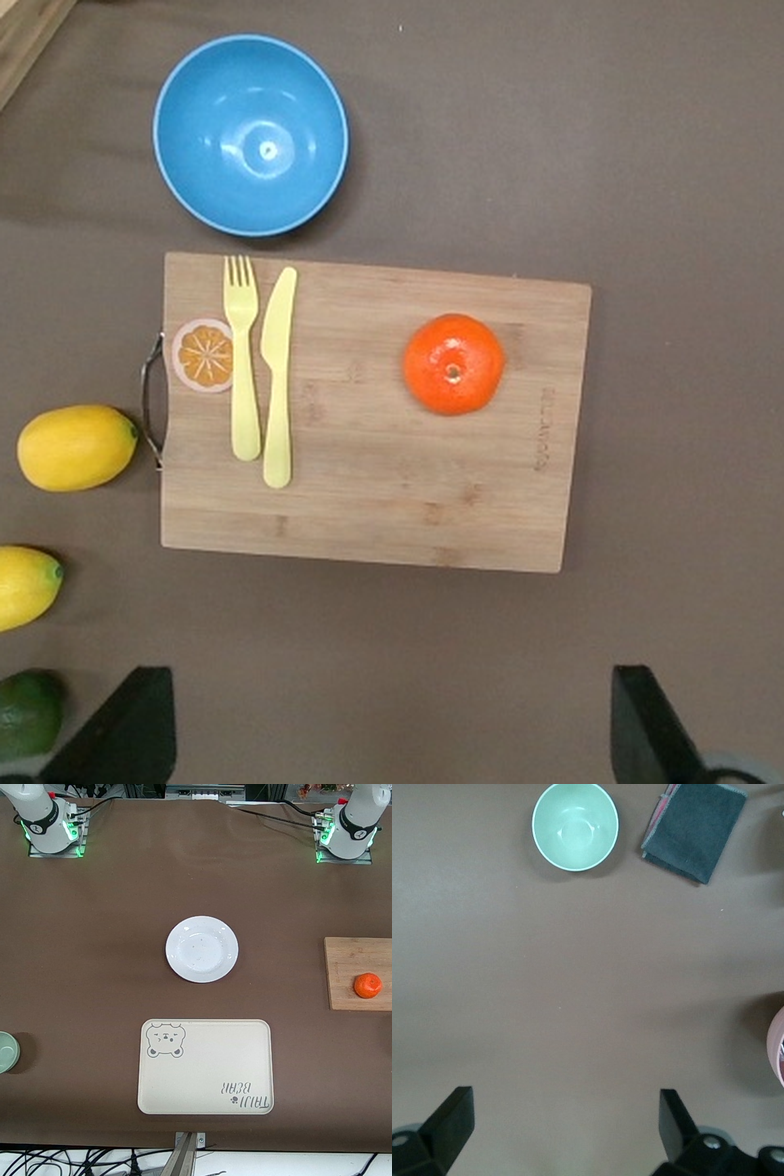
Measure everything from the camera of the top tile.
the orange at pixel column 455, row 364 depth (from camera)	0.530 metres
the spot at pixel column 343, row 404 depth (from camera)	0.592 metres
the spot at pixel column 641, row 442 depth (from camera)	0.599 metres
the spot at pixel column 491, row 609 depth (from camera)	0.623 metres
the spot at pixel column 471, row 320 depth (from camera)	0.545 metres
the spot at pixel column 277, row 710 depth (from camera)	0.643 metres
